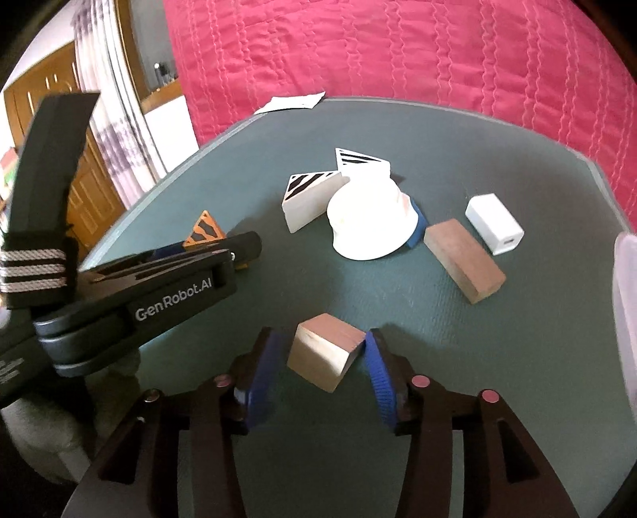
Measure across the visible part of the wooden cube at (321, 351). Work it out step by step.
Actual size ≈ 3.7 cm
Edges: (306, 380), (339, 319)
Size in pixels = √((339 - 306)² + (380 - 319)²) = 69 px
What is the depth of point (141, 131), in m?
1.274
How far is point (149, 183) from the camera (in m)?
1.633
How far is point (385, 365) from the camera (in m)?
0.087
